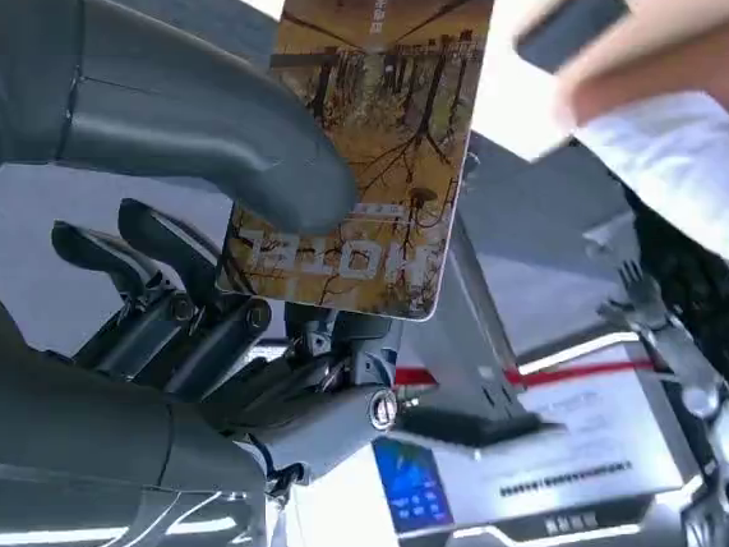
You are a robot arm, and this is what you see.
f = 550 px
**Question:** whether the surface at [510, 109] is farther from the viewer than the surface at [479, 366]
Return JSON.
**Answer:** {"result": false}

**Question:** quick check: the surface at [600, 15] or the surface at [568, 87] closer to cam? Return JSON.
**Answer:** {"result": "surface at [600, 15]"}

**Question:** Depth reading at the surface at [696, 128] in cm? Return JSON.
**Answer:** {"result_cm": 45.6}

